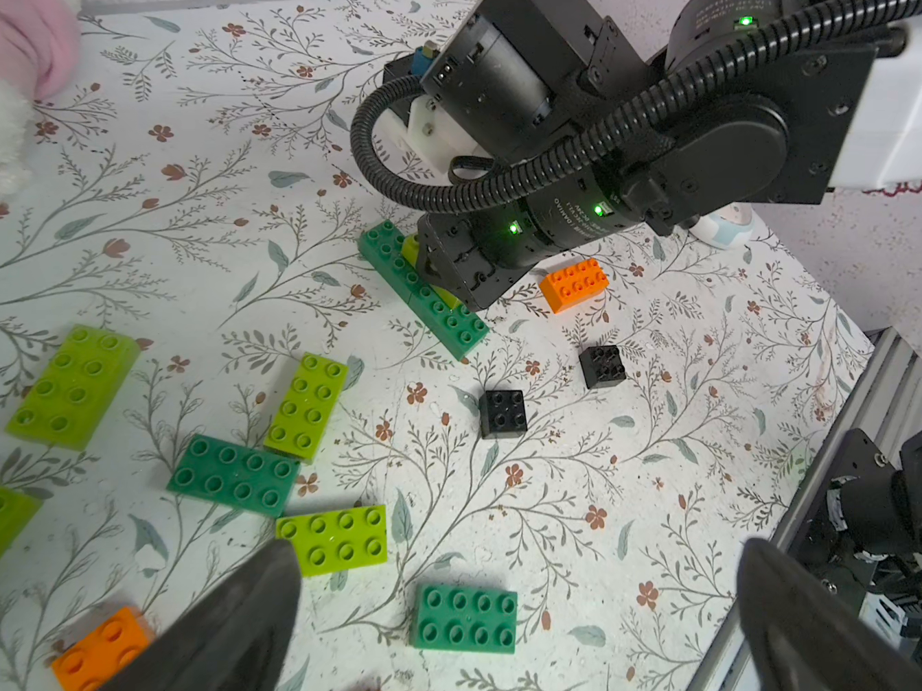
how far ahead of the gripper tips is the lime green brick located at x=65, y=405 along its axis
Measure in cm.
Around 15.0 centimeters
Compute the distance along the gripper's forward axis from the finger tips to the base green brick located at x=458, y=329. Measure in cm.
Around 26.9 centimeters
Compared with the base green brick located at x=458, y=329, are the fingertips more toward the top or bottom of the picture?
Bottom
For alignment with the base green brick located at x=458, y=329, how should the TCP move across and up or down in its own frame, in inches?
2.2 inches to the left, 4.1 inches down
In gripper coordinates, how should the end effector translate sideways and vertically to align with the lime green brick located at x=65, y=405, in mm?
266 millimeters to the left, 83 millimeters down
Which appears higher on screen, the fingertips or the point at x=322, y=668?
The fingertips
